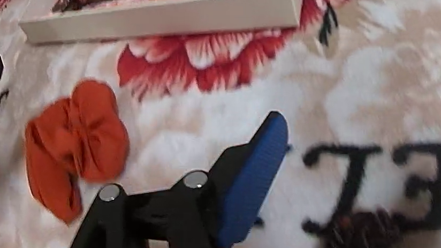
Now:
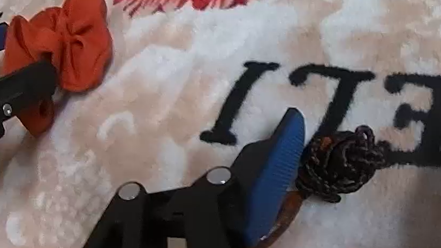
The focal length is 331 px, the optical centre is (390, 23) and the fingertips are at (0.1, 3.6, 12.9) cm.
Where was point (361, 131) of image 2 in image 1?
[376, 205]
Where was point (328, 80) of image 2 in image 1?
[340, 158]
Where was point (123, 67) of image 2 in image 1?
[142, 155]
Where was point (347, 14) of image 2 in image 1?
[348, 87]
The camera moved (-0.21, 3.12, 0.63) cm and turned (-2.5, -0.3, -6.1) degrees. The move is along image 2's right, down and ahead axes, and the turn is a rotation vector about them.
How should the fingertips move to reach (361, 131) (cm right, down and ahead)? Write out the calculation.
In image 1: (376, 205)
Lens distortion: too large to triangulate
Depth by eye ≈ 11.6 cm
Right of the camera = (x − centre x) × depth ÷ focal length = (361 − 390) × 11.6 ÷ 331 = -1.0 cm
Down from the camera = (y − centre y) × depth ÷ focal length = (131 − 23) × 11.6 ÷ 331 = 3.8 cm
From the fingertips = (right, down, depth) − fingertips = (-1.0, 3.8, 11.6) − (0.1, 3.6, 12.9) = (-1.1, 0.2, -1.3) cm
Is that point where the fingertips would close? yes
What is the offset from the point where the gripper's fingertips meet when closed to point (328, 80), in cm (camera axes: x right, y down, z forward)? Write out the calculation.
In image 1: (340, 158)
Lens distortion: too large to triangulate
Depth by eye ≈ 15.1 cm
Right of the camera = (x − centre x) × depth ÷ focal length = (328 − 390) × 15.1 ÷ 331 = -2.8 cm
Down from the camera = (y − centre y) × depth ÷ focal length = (80 − 23) × 15.1 ÷ 331 = 2.6 cm
From the fingertips = (right, down, depth) − fingertips = (-2.8, 2.6, 15.1) − (0.1, 3.6, 12.9) = (-2.9, -1.0, 2.2) cm
Is that point where the fingertips would close? no
